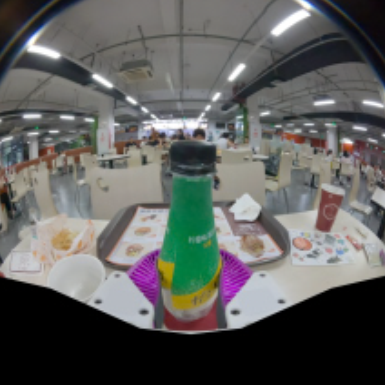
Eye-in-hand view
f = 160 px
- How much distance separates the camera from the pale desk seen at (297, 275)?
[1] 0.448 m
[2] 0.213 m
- [2] 0.213 m
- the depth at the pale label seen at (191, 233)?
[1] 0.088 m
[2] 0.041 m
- [1] 0.088 m
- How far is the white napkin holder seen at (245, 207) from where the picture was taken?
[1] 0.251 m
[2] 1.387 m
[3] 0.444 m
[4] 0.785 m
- [3] 0.444 m
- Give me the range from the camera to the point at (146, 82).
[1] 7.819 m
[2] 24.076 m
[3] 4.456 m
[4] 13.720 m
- [3] 4.456 m
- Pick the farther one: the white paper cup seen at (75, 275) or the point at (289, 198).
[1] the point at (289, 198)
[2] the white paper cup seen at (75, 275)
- [1] the point at (289, 198)
